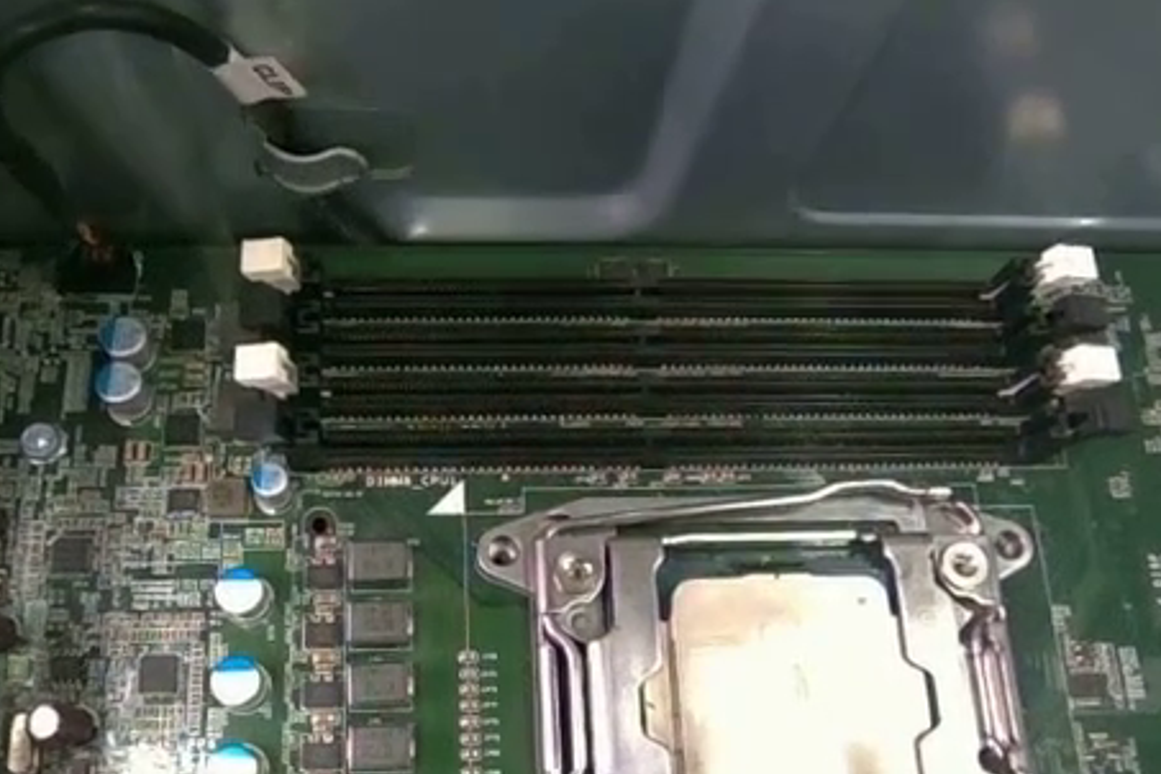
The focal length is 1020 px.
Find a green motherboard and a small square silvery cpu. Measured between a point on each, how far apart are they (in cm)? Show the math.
Green motherboard: at (67, 611), depth ≈ 17.6 cm
Small square silvery cpu: at (800, 703), depth ≈ 17.1 cm
Difference in the image plane ≈ 12.6 cm
Depth difference = 17.6 - 17.1 = 0.5 cm
Distance = √(difference in the image plane² + depth difference²) = √(12.6² + 0.5²) = 12.6 cm
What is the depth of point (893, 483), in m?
0.188
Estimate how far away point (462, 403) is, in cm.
18.9
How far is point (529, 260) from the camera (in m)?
0.200
